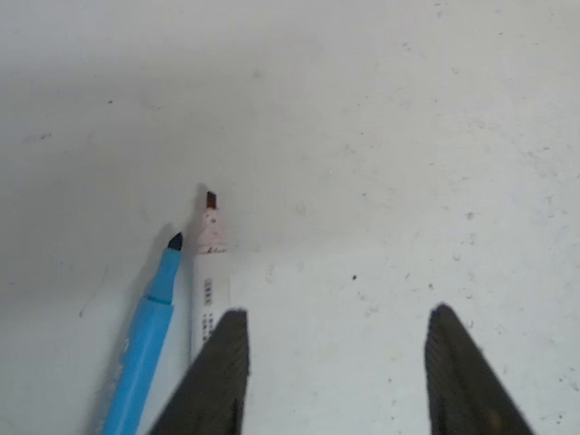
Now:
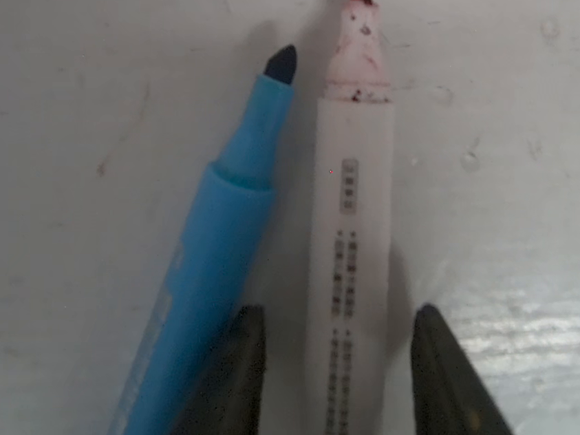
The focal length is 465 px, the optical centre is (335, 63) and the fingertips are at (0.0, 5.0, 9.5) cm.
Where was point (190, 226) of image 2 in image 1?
[134, 328]
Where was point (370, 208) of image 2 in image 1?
[219, 301]
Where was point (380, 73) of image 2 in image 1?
[220, 238]
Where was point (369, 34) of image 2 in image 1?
[215, 222]
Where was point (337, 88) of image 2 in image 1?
[201, 248]
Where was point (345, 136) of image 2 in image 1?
[205, 269]
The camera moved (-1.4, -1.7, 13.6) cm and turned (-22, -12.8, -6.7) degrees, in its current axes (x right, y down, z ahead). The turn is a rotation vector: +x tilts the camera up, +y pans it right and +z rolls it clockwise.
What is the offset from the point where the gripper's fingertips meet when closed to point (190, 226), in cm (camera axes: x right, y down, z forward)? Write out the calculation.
In image 1: (134, 328)
Lens distortion: small, but non-square pixels can throw off triangulation
Depth: about 8.9 cm
Right of the camera: about -2.8 cm
Down from the camera: about 2.9 cm
Offset = (right, down, depth) - fingertips = (-2.8, 2.9, 8.9) - (0.0, 5.0, 9.5) = (-2.8, -2.1, -0.6) cm
Between the fingers? no
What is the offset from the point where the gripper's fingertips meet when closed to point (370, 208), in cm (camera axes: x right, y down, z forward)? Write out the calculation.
In image 1: (219, 301)
Lens distortion: small, but non-square pixels can throw off triangulation
Depth: about 8.8 cm
Right of the camera = (x - centre x) * depth / focal length = (370 - 335) * 8.8 / 465 = 0.7 cm
Down from the camera = (y - centre y) * depth / focal length = (208 - 63) * 8.8 / 465 = 2.7 cm
Offset = (right, down, depth) - fingertips = (0.7, 2.7, 8.8) - (0.0, 5.0, 9.5) = (0.7, -2.3, -0.7) cm
Between the fingers? no
